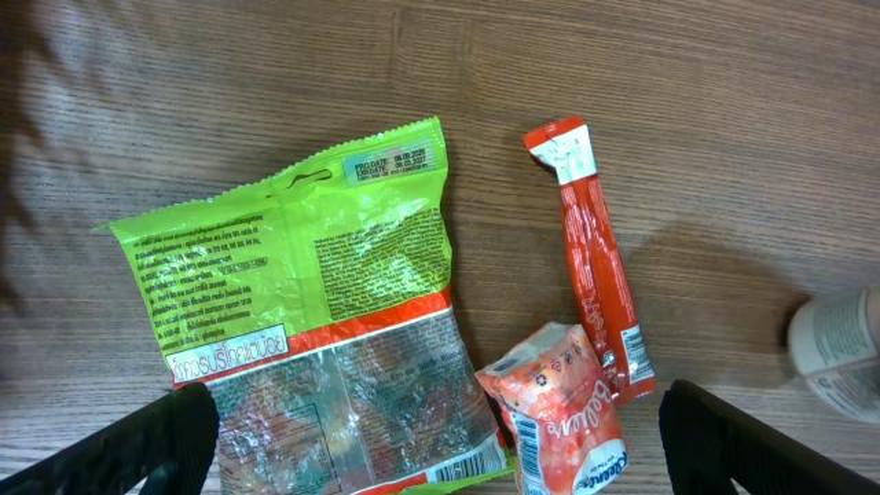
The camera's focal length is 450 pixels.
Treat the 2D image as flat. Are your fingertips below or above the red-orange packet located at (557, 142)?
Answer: The fingertips appear below the red-orange packet located at (557, 142) in the 2D image.
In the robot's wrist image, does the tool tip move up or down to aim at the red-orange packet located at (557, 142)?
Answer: I'd say up.
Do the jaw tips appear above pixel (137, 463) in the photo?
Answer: Yes.
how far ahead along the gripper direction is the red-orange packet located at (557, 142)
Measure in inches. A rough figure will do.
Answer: 6 in.
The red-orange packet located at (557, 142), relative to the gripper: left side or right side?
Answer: For the red-orange packet located at (557, 142), it's right.
